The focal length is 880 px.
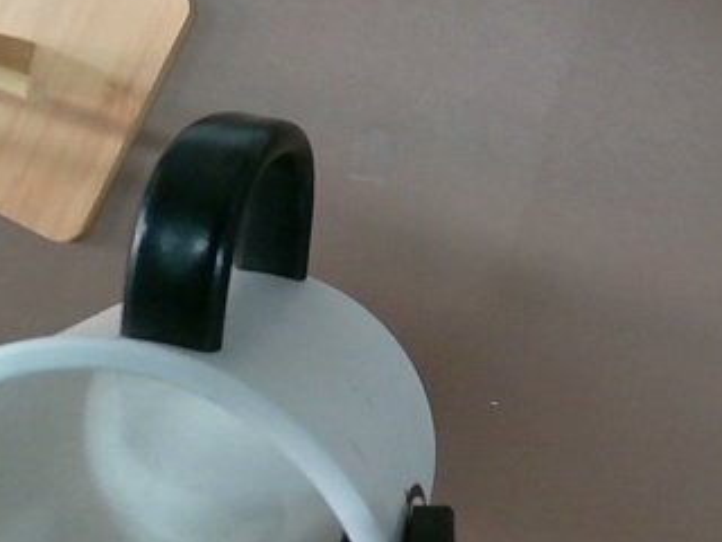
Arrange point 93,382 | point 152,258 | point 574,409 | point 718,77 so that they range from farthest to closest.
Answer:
point 574,409, point 718,77, point 93,382, point 152,258

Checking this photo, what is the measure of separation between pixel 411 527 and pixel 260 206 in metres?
0.071

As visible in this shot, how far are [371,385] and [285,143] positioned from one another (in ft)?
0.157

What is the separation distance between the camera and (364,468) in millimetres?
144

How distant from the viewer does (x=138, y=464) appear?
211 mm

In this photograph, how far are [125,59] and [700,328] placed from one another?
1.184 ft

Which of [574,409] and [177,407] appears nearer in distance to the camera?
[177,407]

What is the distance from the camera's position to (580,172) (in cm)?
48.8

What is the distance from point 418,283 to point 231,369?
370mm

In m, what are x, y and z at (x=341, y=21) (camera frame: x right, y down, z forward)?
(-0.010, -0.140, 0.488)

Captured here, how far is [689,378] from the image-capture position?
1.639ft

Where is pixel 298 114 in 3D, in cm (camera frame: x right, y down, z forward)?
(-3.4, -8.9, 49.8)

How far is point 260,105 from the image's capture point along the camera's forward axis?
499 millimetres

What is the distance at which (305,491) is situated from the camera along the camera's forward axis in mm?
197

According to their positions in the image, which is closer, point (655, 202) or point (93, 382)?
point (93, 382)

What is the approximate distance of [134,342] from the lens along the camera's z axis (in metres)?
0.138

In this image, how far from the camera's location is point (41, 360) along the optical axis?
13.9 cm

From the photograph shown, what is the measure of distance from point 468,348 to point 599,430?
0.301 ft

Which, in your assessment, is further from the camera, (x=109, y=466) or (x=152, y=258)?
(x=109, y=466)

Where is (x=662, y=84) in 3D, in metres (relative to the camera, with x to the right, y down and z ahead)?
(0.171, -0.106, 0.477)

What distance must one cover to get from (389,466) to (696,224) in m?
0.386

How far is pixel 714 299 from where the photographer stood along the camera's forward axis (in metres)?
0.492

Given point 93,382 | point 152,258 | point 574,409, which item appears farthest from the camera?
point 574,409
